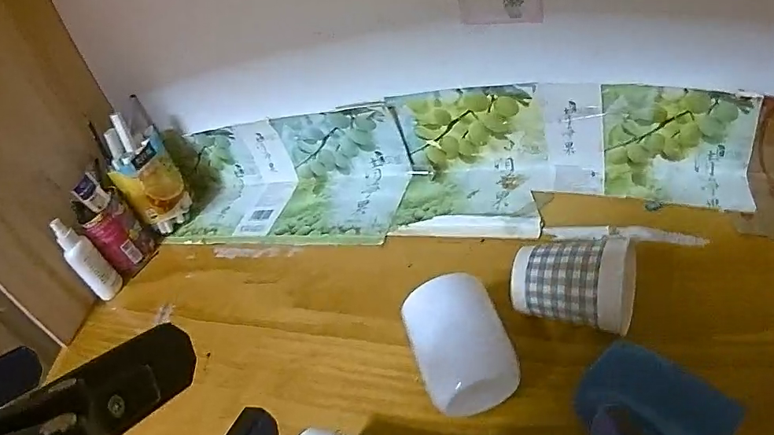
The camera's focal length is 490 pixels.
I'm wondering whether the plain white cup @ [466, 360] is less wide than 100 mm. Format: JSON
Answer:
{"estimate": true}
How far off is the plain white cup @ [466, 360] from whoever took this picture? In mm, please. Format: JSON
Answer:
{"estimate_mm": 313}
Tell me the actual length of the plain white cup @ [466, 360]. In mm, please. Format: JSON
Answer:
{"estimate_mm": 100}
